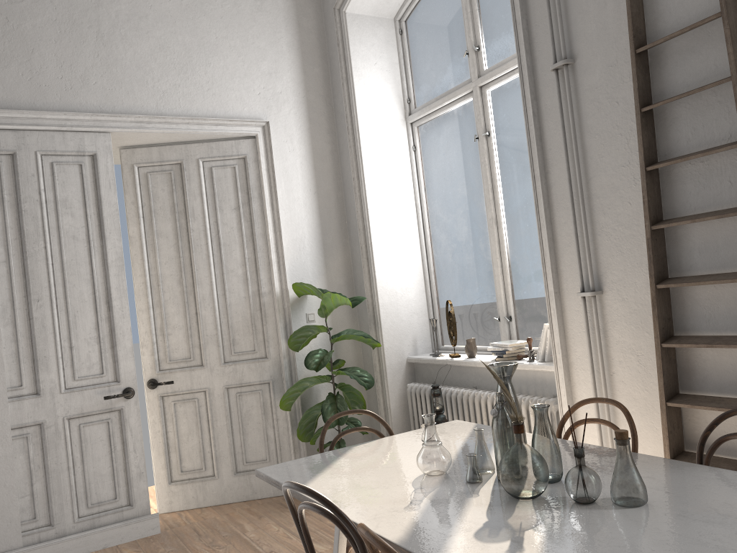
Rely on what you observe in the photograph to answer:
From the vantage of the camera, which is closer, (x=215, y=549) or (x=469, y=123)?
(x=215, y=549)

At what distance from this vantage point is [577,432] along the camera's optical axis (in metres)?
3.37

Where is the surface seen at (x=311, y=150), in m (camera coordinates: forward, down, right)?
(5.24, -1.08, -0.47)

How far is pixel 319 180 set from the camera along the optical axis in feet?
17.3

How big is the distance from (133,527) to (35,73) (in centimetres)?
312

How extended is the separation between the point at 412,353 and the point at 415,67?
232 centimetres

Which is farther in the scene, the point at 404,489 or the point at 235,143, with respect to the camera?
the point at 235,143

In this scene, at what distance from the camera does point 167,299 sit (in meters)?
4.92

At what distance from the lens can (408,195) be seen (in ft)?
17.2

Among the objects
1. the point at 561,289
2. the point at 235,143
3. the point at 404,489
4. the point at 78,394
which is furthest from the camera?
the point at 235,143

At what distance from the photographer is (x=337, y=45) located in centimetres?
515

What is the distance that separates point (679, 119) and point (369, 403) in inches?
132

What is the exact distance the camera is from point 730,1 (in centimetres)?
244

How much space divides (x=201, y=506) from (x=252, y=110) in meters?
3.09

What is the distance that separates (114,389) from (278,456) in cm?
135

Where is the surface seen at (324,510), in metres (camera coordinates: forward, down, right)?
(1.96, 0.70, -0.13)

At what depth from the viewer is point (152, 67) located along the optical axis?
15.3 feet

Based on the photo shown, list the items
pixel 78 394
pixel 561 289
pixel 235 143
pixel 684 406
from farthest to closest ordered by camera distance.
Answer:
pixel 235 143 → pixel 78 394 → pixel 561 289 → pixel 684 406

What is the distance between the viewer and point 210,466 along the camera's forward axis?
4.92m

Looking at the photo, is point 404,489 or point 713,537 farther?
point 404,489

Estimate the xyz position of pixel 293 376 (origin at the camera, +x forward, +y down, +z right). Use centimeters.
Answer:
(499, 74, -59)

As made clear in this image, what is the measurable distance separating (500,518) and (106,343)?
3356 millimetres

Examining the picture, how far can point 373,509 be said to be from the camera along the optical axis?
2.07 meters
